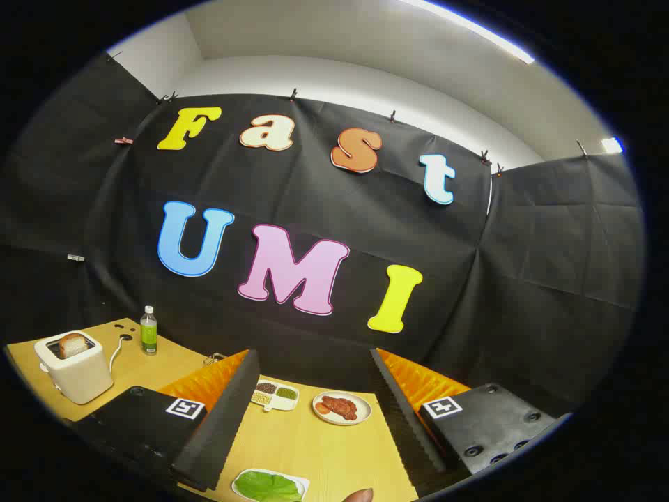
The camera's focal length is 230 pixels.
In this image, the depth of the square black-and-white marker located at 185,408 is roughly 5.2 cm.
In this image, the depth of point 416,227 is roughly 85.4 cm.
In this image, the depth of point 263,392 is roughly 57.0 cm.
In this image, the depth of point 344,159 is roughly 84.4 cm.
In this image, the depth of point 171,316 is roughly 72.5 cm.
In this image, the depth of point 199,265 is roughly 75.4 cm.
